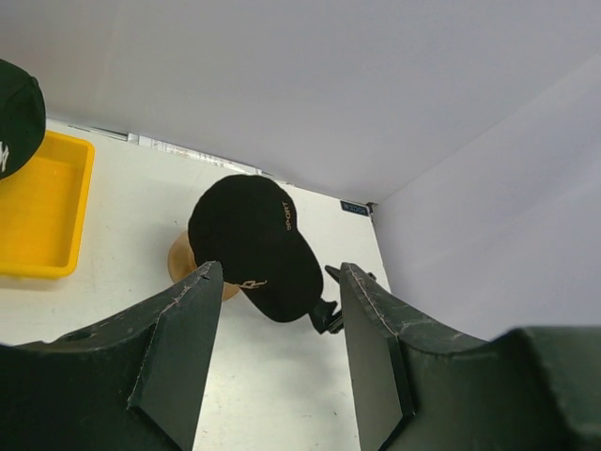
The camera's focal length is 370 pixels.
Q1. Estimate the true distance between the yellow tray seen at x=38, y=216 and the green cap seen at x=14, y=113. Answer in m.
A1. 0.167m

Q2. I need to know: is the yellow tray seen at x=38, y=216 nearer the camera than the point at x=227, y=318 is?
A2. yes

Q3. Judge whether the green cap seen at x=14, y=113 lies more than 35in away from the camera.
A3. no

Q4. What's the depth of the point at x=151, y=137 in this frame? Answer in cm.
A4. 79.5cm

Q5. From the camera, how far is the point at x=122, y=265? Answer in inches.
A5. 24.8in

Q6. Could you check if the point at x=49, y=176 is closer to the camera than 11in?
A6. no

